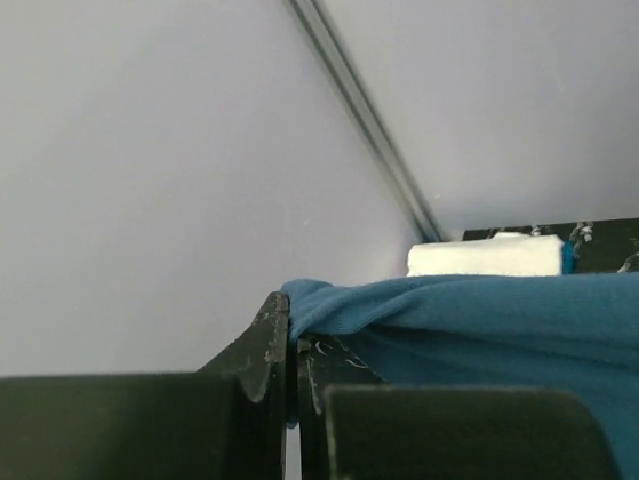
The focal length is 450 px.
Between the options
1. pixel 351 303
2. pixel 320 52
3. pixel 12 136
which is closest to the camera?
pixel 351 303

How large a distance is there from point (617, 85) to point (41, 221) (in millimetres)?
576

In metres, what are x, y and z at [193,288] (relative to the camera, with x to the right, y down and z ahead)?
(-0.114, 0.044, 0.399)

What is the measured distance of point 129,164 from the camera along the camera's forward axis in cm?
35.5

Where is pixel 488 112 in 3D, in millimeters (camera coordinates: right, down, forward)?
(215, -162, 575)

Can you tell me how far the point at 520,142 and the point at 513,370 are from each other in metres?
0.524

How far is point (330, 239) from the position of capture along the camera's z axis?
0.569 meters

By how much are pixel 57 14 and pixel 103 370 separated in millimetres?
266

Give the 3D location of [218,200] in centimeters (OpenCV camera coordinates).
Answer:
(-9.7, -3.8, 42.8)

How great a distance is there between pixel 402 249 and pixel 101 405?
0.708m

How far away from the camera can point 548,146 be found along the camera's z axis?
588mm

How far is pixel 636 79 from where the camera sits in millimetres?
486

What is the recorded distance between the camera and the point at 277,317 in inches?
4.54

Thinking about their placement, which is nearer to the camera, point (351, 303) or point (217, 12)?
point (351, 303)

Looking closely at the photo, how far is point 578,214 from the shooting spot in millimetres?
660

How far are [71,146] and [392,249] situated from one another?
1.601ft

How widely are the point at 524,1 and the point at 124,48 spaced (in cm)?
39.0

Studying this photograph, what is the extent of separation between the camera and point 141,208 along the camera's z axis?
362 mm

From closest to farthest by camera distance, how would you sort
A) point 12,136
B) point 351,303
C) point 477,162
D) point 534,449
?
point 534,449 < point 351,303 < point 12,136 < point 477,162

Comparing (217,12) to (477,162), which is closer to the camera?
(217,12)

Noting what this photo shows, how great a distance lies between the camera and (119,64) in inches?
13.85

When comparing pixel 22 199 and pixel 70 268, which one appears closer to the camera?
pixel 22 199

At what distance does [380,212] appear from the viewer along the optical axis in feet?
2.198
